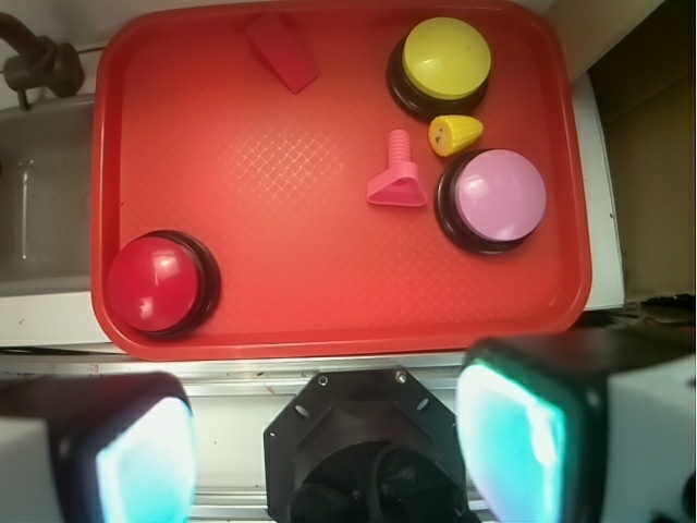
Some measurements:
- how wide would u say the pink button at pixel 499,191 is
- Approx. 0.070 m
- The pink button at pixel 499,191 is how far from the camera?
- Approx. 0.267 m
